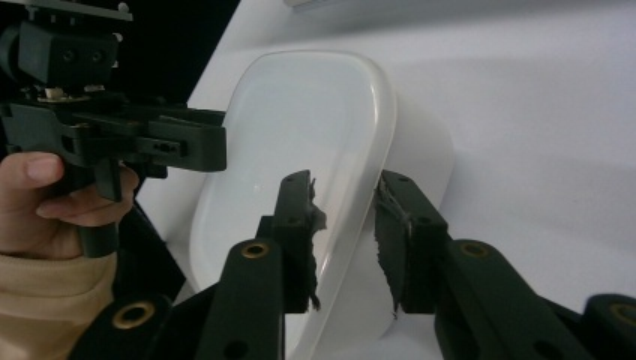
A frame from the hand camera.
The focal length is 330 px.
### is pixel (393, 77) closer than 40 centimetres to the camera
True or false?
True

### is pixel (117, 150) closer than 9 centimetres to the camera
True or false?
False

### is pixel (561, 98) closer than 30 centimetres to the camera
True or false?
True

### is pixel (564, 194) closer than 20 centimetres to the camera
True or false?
True

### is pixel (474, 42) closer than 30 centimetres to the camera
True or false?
True

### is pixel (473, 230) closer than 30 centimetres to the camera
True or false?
True

